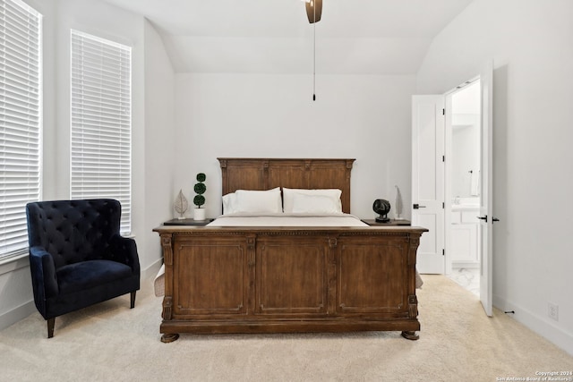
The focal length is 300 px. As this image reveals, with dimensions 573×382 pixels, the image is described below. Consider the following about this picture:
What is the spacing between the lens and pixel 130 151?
359cm

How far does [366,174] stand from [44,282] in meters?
4.05

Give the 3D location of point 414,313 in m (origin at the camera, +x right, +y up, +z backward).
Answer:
(1.00, -0.96, -2.32)

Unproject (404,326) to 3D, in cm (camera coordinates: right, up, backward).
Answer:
(91, -106, -231)

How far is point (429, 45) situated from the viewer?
4258 mm

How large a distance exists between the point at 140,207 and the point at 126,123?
102 cm

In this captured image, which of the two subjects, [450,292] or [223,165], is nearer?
[450,292]

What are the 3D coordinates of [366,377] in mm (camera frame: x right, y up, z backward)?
(502, -1171, -1858)

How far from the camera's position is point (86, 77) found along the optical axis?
3.28m

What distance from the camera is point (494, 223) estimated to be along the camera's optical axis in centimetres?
294

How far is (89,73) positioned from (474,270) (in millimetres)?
5503

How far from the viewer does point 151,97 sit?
12.6ft

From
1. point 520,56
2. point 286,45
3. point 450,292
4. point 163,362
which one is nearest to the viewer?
point 163,362

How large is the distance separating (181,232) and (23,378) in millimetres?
1262

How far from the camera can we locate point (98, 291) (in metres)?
2.61

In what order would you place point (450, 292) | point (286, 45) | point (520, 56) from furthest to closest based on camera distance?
point (286, 45)
point (450, 292)
point (520, 56)

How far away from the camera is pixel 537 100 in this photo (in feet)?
8.11

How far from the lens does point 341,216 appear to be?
404 centimetres

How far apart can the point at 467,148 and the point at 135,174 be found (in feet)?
16.2

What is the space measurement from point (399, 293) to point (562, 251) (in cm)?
125

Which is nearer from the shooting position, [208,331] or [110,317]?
[208,331]

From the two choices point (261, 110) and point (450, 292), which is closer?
point (450, 292)

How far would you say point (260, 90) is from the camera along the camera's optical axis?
4.65 m
